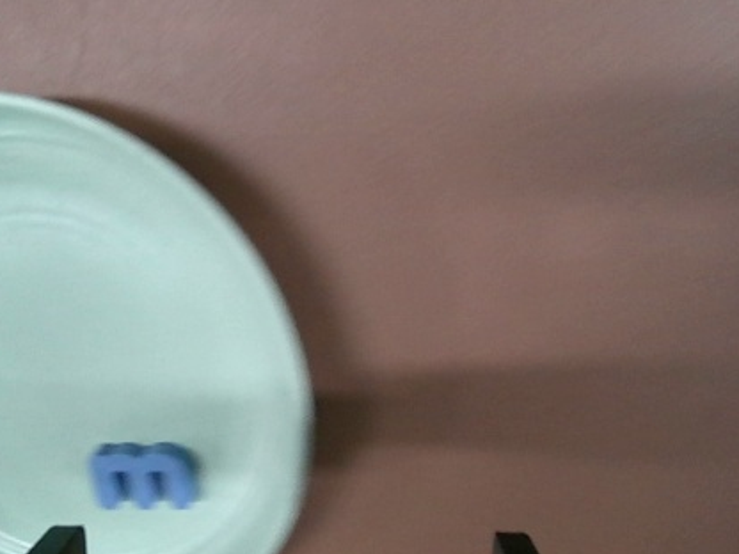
Range to the blue letter at (144, 476)? (in cm)
24.0
what depth is the spot at (327, 467) at
(in cm)
24.7
Tell me how far into the scene the spot at (711, 199) sits, measured from the camera. (in cm)
21.3
What's the range from the camera to the spot at (697, 544)? (in cm)
24.3
What distance is the spot at (626, 217) from the camera at? (in cm)
21.6
